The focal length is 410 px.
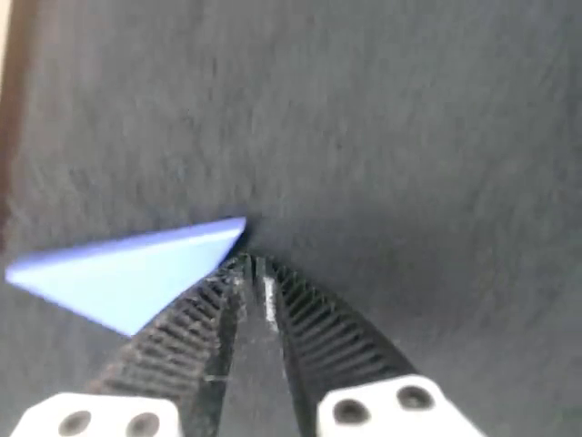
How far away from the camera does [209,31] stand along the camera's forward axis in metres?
0.094

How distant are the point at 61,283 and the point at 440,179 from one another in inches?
4.27

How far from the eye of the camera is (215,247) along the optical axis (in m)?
0.114

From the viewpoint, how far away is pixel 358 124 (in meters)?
0.102

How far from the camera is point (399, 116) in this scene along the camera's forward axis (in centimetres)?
10.2

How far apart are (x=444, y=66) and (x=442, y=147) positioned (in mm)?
19

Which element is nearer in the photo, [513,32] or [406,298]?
[513,32]

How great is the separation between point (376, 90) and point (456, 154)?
0.027m

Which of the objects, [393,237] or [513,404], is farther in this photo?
[513,404]

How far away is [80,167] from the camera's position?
4.18 inches

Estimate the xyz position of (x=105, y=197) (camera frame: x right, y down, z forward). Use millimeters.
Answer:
(-48, -4, 110)

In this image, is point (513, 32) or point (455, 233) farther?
point (455, 233)

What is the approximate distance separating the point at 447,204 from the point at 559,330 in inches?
2.37

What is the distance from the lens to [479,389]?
139mm

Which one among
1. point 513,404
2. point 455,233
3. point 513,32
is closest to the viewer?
point 513,32

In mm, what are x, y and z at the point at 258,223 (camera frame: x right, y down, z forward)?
(-7, 3, 113)

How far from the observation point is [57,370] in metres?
0.134

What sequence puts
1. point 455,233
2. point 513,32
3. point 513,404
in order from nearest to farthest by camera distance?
point 513,32
point 455,233
point 513,404

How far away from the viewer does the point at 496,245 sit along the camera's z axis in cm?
11.7

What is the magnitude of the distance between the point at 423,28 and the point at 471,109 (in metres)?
0.023

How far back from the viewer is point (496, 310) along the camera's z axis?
0.126 m

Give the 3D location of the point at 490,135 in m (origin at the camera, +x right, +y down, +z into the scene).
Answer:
(0.051, -0.019, 0.104)

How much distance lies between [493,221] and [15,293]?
0.138 metres
